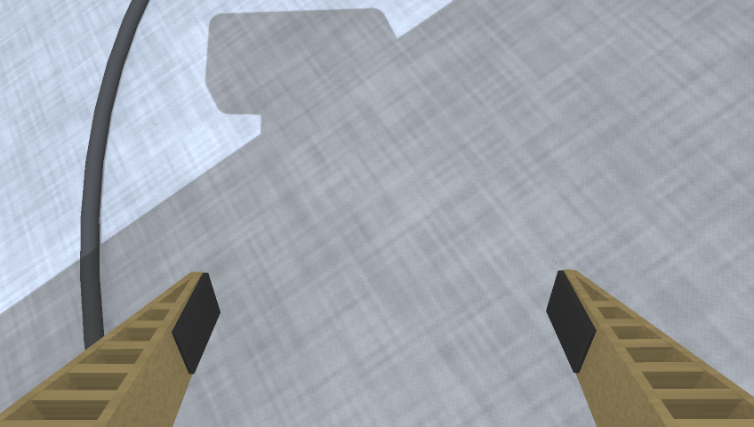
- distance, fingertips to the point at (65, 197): 130 mm
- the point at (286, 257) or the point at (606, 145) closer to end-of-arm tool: the point at (286, 257)
